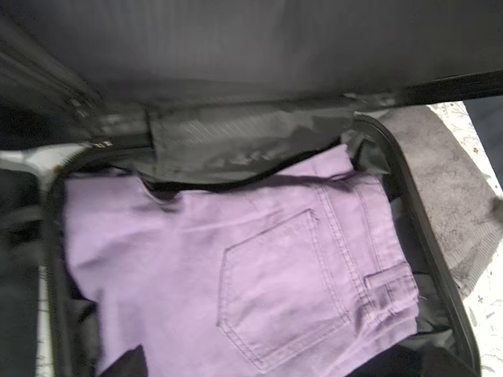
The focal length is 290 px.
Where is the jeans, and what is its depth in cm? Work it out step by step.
Pixel: (228, 282)
Edges: (99, 323), (417, 285)
Size in the image = sqrt((417 - 99)^2 + (323 - 285)^2) = 320 px
Real size ≈ 31.1 cm
Distance = focal length * real size / size in the image = 290 * 31.1 / 320 = 28.2 cm
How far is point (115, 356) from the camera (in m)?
0.20
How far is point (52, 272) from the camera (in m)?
0.19
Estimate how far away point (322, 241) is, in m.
0.33
